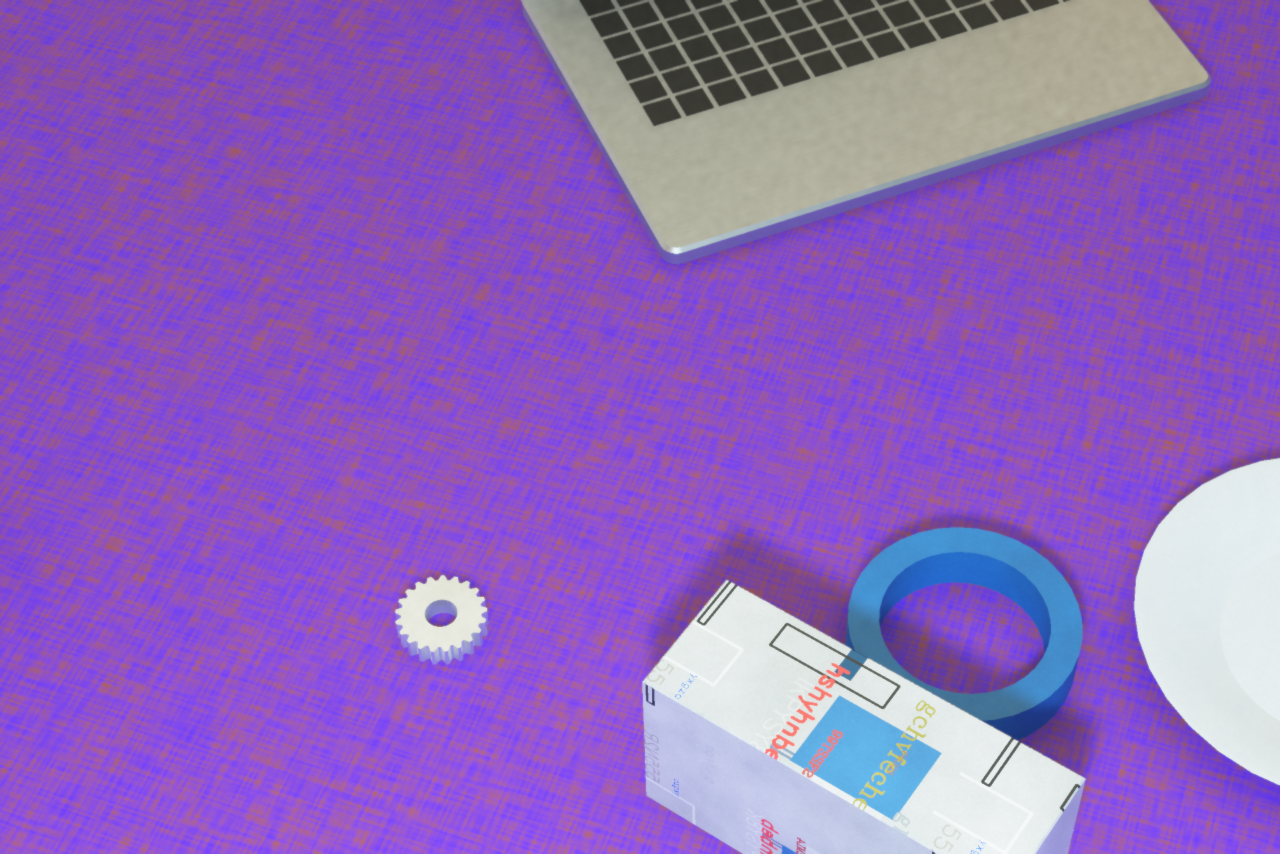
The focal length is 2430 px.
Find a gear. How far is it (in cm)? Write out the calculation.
Pixel: (446, 636)
Edges: (396, 624), (487, 616)
Size in pixels = √((487 − 396)² + (624 − 616)²) = 91 px
Physical size ≈ 4.2 cm
Depth = focal length × physical size / size in pixels = 2430 × 4.2 / 91 = 112.2 cm
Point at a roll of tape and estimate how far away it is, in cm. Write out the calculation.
Pixel: (993, 572)
Edges: (871, 560), (1074, 672)
Size in pixels = √((1074 − 871)² + (672 − 560)²) = 232 px
Physical size ≈ 10.4 cm
Depth = focal length × physical size / size in pixels = 2430 × 10.4 / 232 = 108.9 cm
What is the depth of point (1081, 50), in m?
1.325
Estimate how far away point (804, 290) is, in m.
1.235
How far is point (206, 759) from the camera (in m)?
1.069
